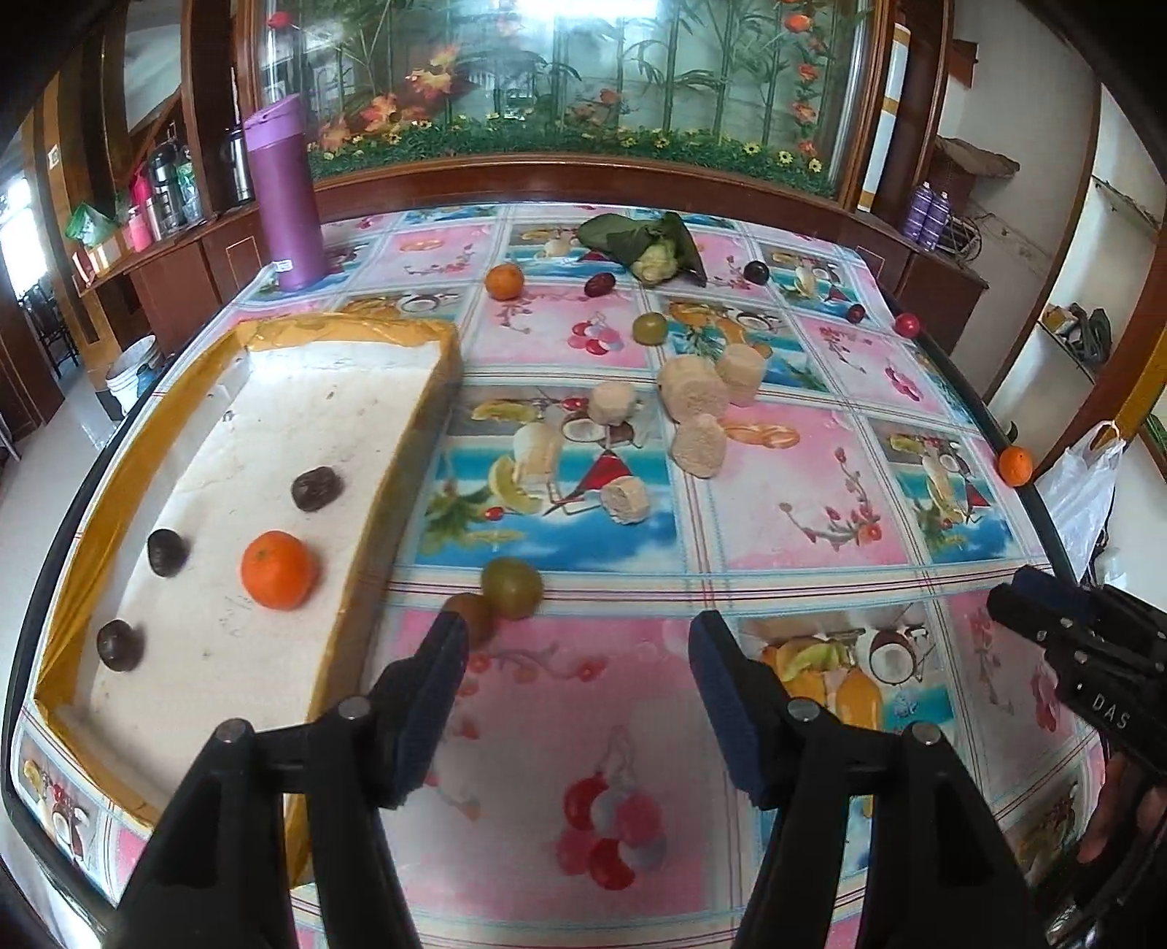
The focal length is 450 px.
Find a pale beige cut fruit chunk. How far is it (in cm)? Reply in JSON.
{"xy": [699, 443], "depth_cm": 21.9}
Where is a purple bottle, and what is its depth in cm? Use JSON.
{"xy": [285, 196], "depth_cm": 29.4}
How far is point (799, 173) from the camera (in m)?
0.938
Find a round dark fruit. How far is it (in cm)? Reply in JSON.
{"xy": [318, 485], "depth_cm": 19.6}
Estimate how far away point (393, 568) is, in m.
0.190
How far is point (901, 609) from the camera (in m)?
0.186
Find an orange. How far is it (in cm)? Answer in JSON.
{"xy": [277, 571], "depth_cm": 15.5}
